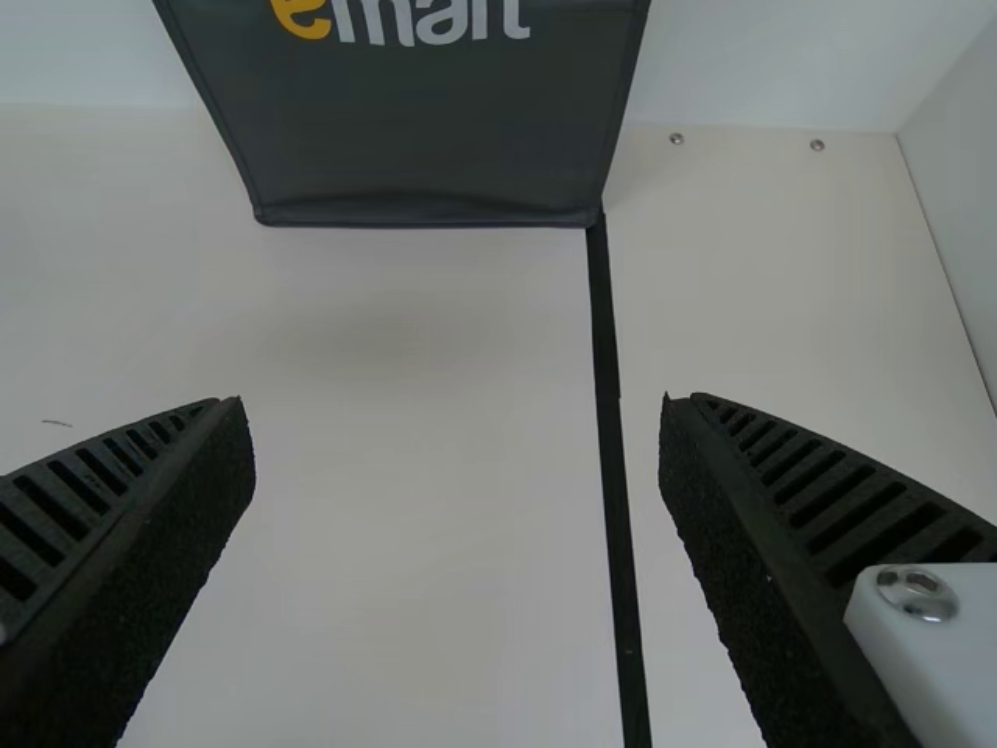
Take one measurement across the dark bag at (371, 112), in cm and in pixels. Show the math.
Physical size ≈ 28.8 cm
Edges: (211, 112), (622, 112)
Size in pixels = 622 − 211 = 411 px
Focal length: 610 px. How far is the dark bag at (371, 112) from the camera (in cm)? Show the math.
Distance = focal length × physical size ÷ size in pixels = 610 × 28.8 ÷ 411 = 42.7 cm
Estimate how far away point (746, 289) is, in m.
0.518
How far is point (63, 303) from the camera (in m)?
0.484
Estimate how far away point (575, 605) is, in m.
0.405
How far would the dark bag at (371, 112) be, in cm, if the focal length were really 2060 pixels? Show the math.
Distance = focal length × physical size ÷ size in pixels = 2060 × 28.8 ÷ 411 = 144.4 cm
